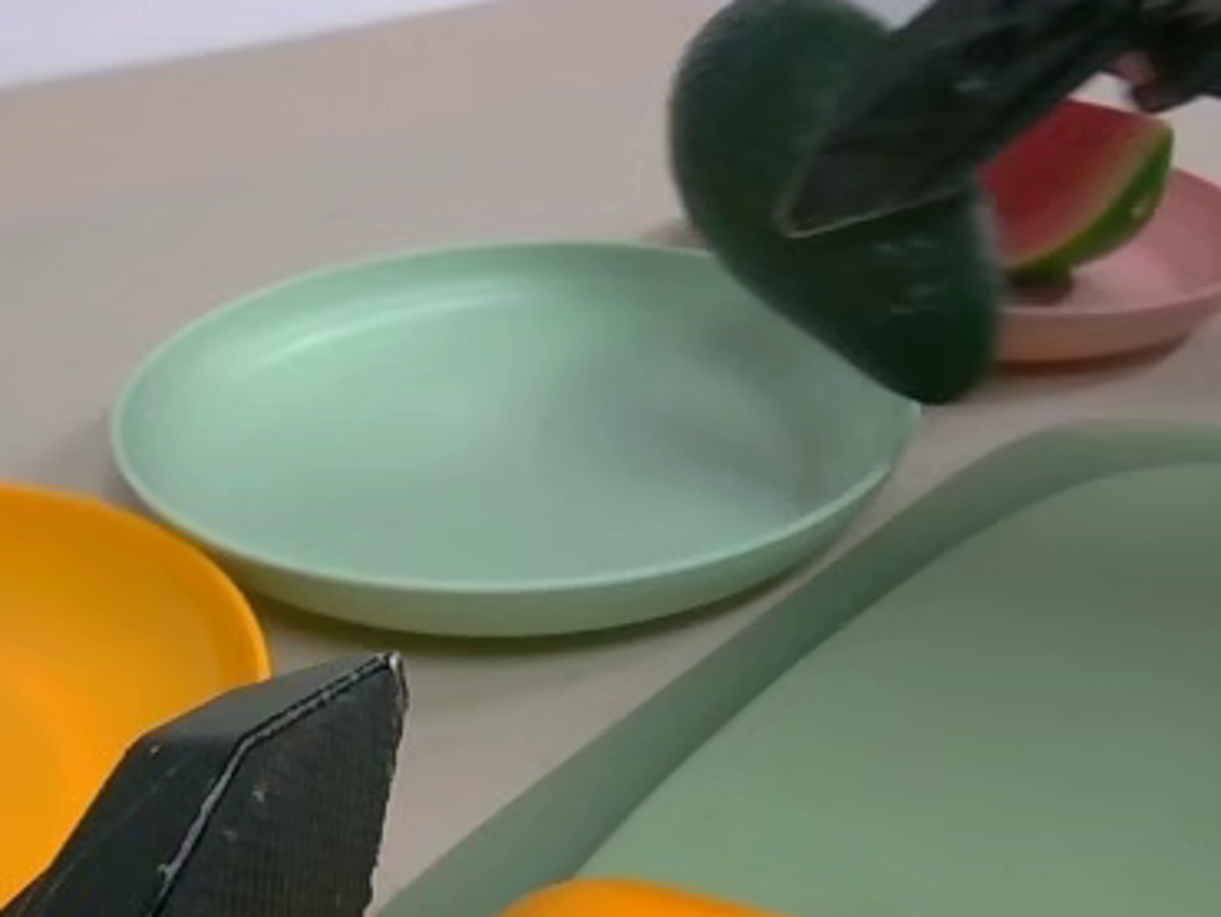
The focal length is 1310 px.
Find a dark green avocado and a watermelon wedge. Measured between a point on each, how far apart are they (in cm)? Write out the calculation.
Dark green avocado: at (905, 288), depth ~ 28.5 cm
Watermelon wedge: at (1080, 183), depth ~ 40.1 cm
Offset across the image ~ 9.2 cm
Depth offset = 40.1 - 28.5 = 11.6 cm
Straight-line distance = sqrt(offset across the image**2 + depth offset**2) = sqrt(9.2**2 + 11.6**2) = 14.8 cm
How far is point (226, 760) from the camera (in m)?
0.073
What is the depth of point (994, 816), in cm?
22.1
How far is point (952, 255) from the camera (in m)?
0.280
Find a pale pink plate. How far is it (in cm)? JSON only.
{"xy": [1097, 328], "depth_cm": 37.7}
